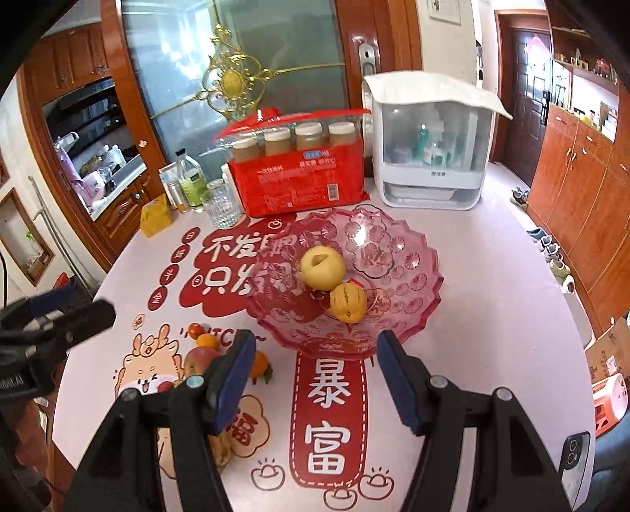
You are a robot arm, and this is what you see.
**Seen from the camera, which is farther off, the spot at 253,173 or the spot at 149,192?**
The spot at 149,192.

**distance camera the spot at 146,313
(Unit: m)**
0.406 m.

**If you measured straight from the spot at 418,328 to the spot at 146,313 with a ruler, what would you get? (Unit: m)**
0.494 m.

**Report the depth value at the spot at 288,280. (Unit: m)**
0.379 m.

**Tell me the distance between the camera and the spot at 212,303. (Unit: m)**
0.403 m.

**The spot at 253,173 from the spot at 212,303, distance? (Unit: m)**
0.271 m.

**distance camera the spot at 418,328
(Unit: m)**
0.249 m.

